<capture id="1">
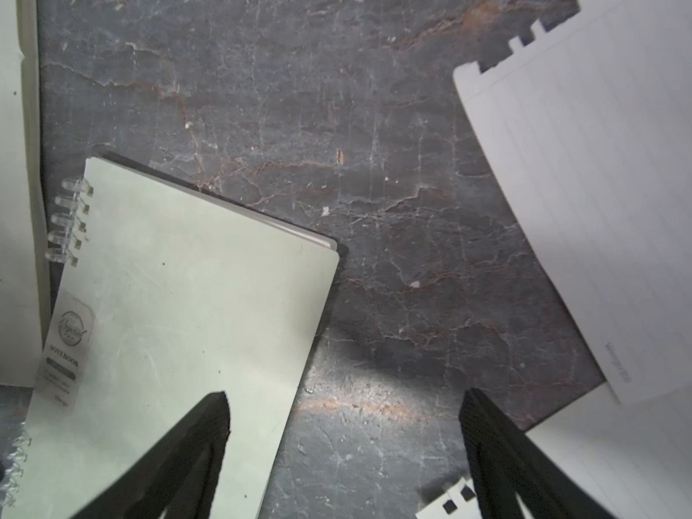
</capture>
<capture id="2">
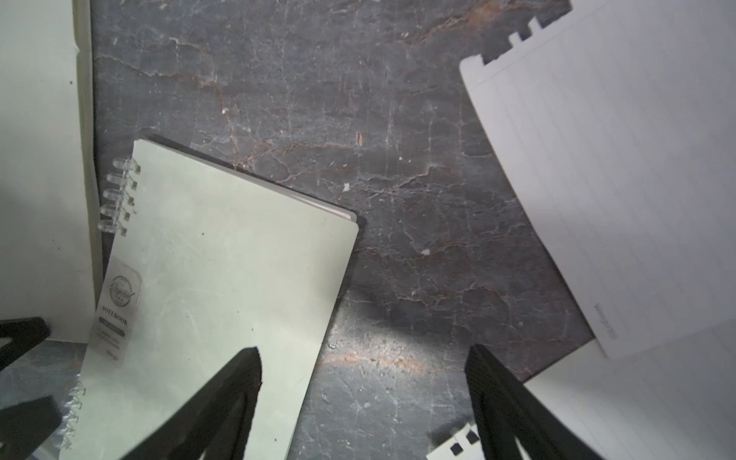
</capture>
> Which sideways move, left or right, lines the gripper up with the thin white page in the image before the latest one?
right
